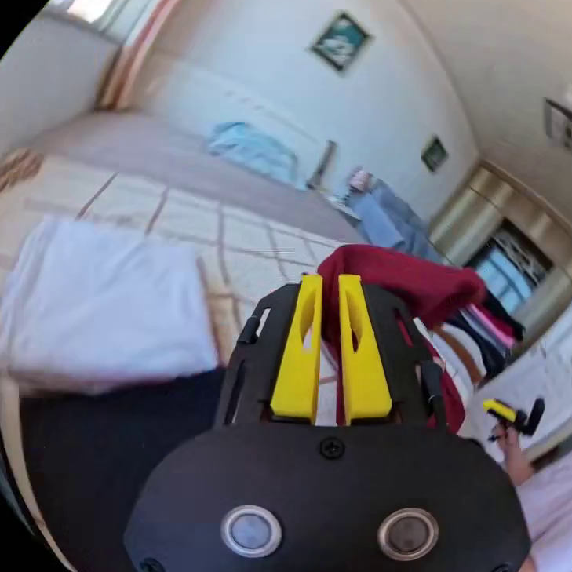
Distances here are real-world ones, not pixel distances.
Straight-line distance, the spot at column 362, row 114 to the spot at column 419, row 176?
Approximately 1.64 metres

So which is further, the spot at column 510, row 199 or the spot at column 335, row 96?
The spot at column 510, row 199

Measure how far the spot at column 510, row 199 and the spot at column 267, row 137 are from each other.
Approximately 4.72 metres

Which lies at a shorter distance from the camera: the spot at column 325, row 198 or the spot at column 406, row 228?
The spot at column 325, row 198

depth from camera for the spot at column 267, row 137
Approximately 1.81 metres

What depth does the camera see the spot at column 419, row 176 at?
Approximately 2.96 metres

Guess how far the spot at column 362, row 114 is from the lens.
Approximately 2.05 metres

